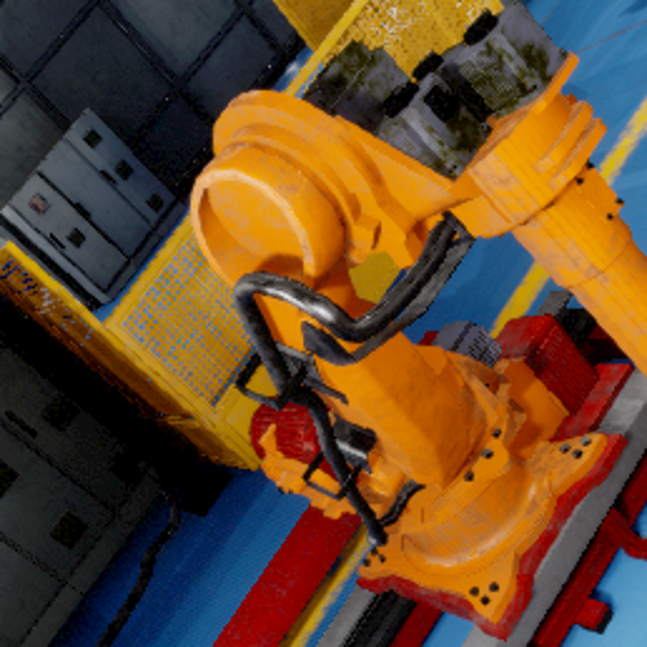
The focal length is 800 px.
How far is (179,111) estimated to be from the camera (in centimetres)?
1494

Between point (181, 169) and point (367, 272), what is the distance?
9.39 m

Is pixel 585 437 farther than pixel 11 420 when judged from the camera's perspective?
No

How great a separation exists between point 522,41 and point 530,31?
25 millimetres

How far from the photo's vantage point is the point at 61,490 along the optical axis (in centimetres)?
601

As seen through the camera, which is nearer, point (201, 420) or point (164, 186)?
point (201, 420)

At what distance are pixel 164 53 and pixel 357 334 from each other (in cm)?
1434

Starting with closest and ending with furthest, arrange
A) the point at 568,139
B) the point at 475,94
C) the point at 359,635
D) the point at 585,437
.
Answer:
the point at 568,139 < the point at 475,94 < the point at 585,437 < the point at 359,635

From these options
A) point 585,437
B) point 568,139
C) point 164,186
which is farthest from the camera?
point 164,186

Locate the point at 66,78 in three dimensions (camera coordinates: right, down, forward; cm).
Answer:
(-432, -391, 1384)

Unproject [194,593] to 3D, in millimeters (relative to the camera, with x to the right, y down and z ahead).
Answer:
(-846, 1769, 4979)

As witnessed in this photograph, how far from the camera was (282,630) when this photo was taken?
325cm

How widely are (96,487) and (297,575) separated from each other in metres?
3.34

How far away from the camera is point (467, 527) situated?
113 inches

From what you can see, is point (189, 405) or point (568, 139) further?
point (189, 405)

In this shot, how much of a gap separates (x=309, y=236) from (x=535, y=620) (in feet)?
6.18

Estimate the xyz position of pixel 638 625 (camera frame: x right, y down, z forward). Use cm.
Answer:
(110, 108, 288)

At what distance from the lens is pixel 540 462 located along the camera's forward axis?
311 cm

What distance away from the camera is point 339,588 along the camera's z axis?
4.07 metres

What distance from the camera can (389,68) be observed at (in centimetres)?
179

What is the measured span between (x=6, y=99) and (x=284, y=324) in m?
13.0

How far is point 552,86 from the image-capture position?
61.7 inches

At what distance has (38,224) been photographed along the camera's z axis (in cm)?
1270
